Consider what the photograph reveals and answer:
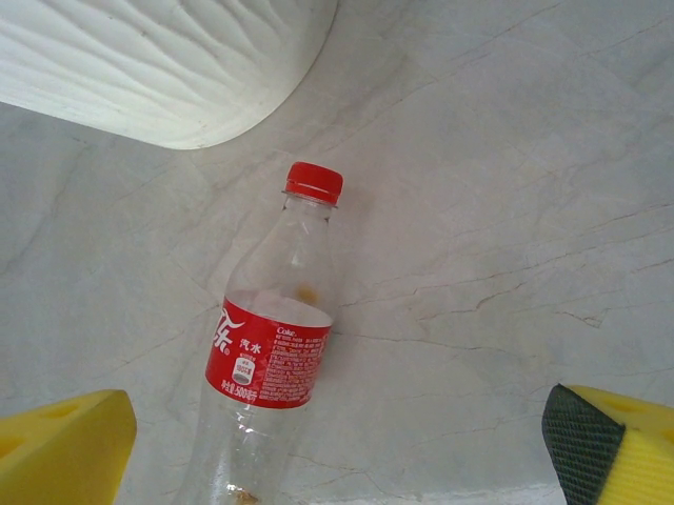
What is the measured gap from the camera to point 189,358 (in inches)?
11.59

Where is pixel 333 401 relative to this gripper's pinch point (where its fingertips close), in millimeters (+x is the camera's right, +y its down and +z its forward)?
(-1, 56, 161)

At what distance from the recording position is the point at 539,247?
216mm

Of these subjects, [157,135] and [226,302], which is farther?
[157,135]

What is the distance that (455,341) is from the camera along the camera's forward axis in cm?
22.9

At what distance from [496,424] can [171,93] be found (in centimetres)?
24.4

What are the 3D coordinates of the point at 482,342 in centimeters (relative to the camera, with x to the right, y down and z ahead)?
(8.2, 4.8, 22.4)

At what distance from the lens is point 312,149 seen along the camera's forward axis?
26.7 centimetres

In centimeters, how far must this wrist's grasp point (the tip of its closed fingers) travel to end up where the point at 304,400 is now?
13.7

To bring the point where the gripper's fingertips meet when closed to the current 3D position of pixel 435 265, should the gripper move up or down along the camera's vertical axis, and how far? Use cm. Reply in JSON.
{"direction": "up", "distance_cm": 2.8}

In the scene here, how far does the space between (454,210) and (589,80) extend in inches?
3.69

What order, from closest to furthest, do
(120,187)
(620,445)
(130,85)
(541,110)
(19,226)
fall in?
(620,445)
(130,85)
(541,110)
(120,187)
(19,226)

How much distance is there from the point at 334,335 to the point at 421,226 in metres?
0.085

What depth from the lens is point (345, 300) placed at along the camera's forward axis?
254 mm

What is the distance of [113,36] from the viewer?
6.45 inches

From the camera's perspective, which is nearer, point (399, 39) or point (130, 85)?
point (130, 85)

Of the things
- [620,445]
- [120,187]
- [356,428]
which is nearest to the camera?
[620,445]

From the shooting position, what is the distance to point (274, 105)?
0.271 meters

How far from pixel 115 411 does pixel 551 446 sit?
0.313ft

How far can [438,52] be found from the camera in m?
0.239

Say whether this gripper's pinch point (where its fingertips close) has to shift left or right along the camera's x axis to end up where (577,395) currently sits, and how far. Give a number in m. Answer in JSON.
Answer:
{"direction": "right", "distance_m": 0.048}

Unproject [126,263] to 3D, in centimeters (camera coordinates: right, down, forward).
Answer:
(-16.0, 0.7, 32.0)

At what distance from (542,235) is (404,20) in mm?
150

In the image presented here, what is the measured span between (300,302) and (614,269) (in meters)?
0.158

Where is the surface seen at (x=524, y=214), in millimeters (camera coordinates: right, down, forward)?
(103, -21, 219)

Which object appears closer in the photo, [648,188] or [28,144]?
[648,188]

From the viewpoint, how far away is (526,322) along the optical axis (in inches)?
8.54
